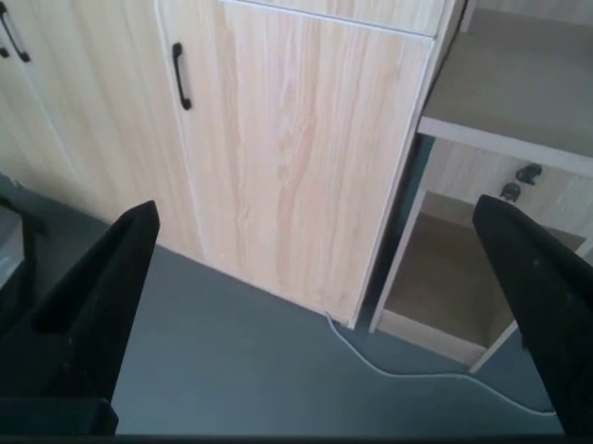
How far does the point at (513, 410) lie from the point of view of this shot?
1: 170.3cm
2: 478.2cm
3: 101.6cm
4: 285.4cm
3
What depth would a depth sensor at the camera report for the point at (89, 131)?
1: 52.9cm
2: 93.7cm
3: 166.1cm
2
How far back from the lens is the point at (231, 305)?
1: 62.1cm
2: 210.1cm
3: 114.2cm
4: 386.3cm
3
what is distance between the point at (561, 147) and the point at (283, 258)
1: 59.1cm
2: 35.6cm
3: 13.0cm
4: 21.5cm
1
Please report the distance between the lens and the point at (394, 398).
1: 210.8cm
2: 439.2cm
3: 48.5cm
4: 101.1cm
4
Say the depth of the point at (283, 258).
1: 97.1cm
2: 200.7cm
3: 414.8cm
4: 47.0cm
1
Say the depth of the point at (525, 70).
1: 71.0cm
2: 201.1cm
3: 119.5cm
1
